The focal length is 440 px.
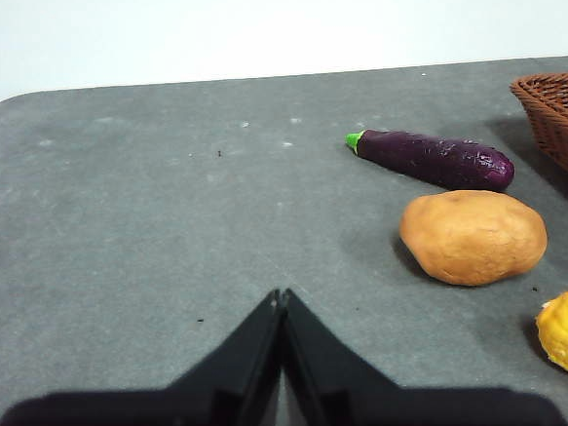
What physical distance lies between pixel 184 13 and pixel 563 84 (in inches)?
20.12

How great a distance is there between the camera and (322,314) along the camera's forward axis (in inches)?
11.21

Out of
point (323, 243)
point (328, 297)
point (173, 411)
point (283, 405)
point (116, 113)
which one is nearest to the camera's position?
point (173, 411)

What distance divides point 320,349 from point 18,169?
1.618ft

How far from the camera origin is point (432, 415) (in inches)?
2.10

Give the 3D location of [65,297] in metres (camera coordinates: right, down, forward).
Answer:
(-0.151, 0.059, 0.307)

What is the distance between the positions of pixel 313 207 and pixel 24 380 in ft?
0.806

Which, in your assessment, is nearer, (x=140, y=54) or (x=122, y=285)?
(x=122, y=285)

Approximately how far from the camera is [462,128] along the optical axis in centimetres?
52.4

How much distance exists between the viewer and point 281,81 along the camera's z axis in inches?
27.90

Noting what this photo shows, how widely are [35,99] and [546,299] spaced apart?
2.341 ft

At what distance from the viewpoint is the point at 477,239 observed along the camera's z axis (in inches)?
10.78

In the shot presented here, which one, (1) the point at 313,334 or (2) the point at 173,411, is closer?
(2) the point at 173,411

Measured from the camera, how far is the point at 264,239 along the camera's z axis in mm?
355

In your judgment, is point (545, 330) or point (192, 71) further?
point (192, 71)

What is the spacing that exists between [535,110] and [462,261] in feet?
0.728

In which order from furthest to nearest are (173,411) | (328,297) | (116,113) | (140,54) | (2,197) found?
1. (140,54)
2. (116,113)
3. (2,197)
4. (328,297)
5. (173,411)

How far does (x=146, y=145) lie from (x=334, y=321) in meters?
0.341

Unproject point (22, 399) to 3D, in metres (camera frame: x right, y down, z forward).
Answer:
(-0.143, 0.102, 0.241)

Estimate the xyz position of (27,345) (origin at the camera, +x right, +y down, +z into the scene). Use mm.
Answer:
(-158, 82, 273)

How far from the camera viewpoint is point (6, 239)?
0.371 m

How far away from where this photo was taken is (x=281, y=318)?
11.0 centimetres

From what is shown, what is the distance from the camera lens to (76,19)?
656 millimetres
